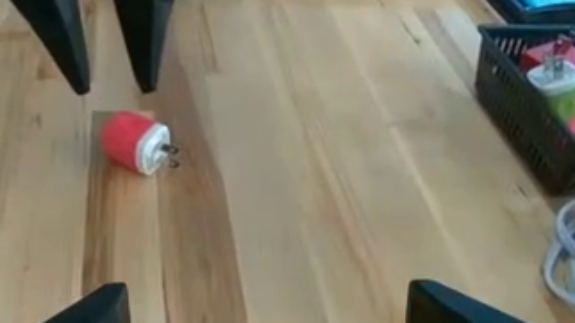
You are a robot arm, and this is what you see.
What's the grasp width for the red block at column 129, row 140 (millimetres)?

48

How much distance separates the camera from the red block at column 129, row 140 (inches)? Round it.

14

